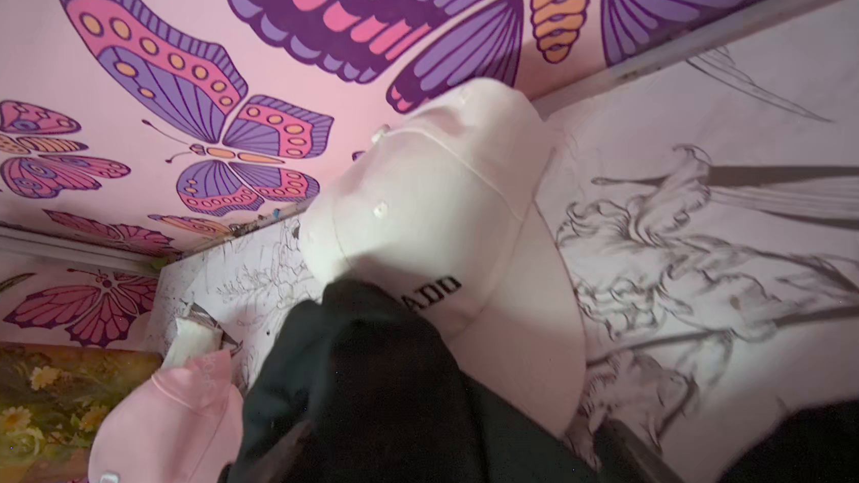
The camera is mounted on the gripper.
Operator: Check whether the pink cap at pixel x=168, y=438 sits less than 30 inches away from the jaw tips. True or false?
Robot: True.
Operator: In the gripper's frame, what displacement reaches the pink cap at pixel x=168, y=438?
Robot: Left by 9.9 inches, down by 7.2 inches and forward by 5.2 inches.
